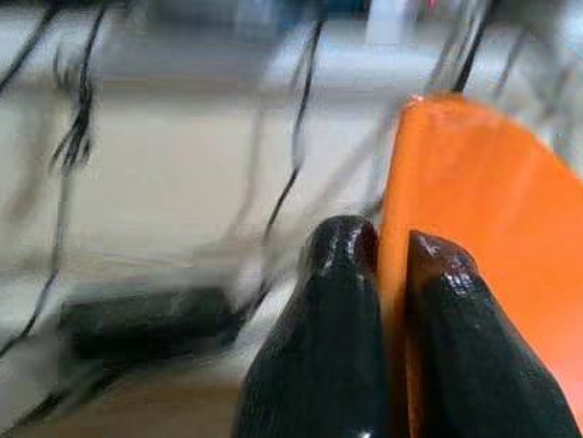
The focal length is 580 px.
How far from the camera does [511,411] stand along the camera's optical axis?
0.06 m

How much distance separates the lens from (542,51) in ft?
1.50

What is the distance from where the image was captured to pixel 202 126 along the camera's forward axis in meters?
0.46

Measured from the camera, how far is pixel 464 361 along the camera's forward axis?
0.210 ft

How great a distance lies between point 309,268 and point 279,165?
0.41 m

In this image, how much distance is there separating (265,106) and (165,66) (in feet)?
0.29

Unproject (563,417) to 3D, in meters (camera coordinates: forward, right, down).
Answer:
(0.061, 0.030, 0.022)

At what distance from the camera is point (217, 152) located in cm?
47.2

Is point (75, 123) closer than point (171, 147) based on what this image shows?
Yes

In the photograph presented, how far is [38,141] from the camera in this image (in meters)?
0.44

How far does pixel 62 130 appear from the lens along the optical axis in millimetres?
444

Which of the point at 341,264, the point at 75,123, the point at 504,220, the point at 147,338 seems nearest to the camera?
the point at 341,264

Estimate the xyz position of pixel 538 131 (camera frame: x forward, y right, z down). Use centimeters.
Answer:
(52.5, 23.4, -8.2)

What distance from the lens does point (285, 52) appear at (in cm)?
42.5

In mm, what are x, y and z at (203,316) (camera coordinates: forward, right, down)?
(462, -69, 77)

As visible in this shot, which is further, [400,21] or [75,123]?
[400,21]

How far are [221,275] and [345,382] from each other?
44.7 centimetres

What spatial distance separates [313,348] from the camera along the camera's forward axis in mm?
65

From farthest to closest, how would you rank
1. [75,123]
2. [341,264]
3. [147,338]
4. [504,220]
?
[147,338], [75,123], [504,220], [341,264]

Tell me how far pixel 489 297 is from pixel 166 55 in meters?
0.38

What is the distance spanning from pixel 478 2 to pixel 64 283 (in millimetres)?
402

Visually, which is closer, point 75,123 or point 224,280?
point 75,123

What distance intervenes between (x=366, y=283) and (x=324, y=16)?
0.45m
